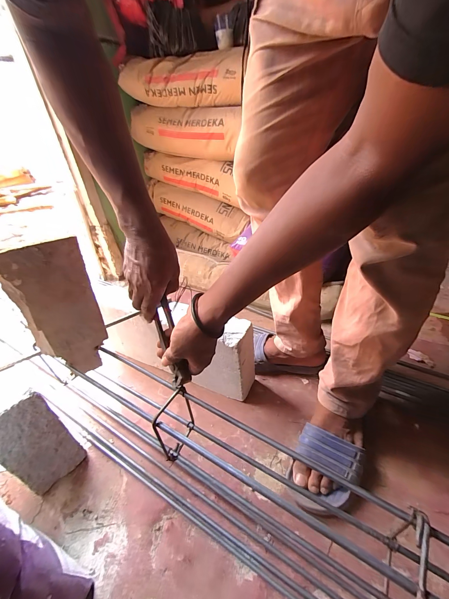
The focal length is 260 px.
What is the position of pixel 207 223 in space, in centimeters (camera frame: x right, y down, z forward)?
(-8.1, -36.0, 122.8)

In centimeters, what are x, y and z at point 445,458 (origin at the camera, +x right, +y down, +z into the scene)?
(41.9, 30.3, 49.3)

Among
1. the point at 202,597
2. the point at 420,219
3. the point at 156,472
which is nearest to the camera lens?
the point at 420,219

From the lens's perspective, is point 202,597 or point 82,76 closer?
point 202,597

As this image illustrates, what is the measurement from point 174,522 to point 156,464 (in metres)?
0.11

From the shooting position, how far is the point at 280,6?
33.9 centimetres

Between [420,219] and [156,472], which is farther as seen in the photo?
[156,472]

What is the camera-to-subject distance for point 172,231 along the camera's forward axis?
46.27 inches

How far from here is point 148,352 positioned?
2.249 feet

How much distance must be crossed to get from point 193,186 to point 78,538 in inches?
45.37

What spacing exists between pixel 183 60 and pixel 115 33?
0.37m

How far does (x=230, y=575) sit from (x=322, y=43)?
74.5 centimetres

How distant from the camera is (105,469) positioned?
1.728ft

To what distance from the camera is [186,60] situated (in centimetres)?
94.0

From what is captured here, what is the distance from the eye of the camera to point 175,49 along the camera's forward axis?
0.94 m

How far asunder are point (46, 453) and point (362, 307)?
60.9cm

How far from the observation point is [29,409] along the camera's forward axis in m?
0.45

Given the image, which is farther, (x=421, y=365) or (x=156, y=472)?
(x=421, y=365)

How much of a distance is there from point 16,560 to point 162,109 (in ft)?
4.05

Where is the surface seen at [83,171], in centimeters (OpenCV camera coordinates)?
(-52.2, -47.5, 96.3)

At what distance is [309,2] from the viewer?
314 mm

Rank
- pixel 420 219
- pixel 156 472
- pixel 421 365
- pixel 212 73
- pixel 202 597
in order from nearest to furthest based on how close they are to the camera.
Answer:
pixel 420 219 < pixel 202 597 < pixel 156 472 < pixel 421 365 < pixel 212 73

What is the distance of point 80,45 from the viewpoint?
984mm
